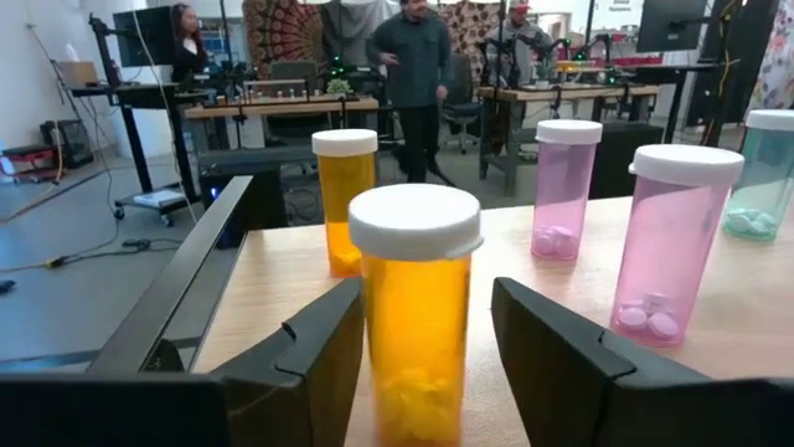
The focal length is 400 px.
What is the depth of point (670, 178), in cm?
11.5
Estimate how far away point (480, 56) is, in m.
3.69
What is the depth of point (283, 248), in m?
0.22
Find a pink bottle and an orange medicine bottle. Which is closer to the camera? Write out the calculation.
Pink bottle: at (568, 137), depth ≈ 16.8 cm
Orange medicine bottle: at (414, 221), depth ≈ 7.9 cm
Comparison: 7.9 < 16.8
Closer: orange medicine bottle
